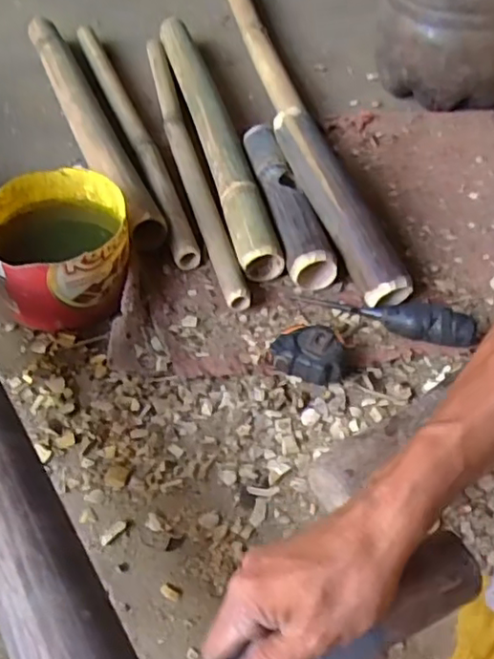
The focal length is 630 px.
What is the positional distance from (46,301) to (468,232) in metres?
0.488

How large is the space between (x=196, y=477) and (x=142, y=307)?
191 mm

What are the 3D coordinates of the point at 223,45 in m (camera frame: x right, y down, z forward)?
(-0.044, -0.518, 1.148)

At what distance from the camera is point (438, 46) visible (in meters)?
0.866

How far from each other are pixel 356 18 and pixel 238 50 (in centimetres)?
22.2

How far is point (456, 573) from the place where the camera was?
0.345 m

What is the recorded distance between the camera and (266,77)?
3.199ft

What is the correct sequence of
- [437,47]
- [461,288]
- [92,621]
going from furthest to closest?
1. [437,47]
2. [461,288]
3. [92,621]

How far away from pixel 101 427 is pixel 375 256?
32.2 centimetres

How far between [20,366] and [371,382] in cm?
34.7

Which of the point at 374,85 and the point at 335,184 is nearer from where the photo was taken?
the point at 335,184

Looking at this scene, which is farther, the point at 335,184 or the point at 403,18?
the point at 403,18

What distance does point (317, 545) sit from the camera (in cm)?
31.3

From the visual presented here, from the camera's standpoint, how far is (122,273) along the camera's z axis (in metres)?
0.658

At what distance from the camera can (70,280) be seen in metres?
0.604

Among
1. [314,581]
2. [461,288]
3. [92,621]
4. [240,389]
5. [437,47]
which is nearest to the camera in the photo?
[314,581]

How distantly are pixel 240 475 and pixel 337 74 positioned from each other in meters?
0.763

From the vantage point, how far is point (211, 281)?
69.8cm

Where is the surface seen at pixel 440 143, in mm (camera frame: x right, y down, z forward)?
(269, -259, 888)

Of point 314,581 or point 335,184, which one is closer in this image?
point 314,581

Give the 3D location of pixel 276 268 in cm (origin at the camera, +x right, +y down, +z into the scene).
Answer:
(3.2, -6.7, 69.3)

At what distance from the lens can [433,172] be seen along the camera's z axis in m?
0.831

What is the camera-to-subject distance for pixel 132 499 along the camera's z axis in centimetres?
53.2
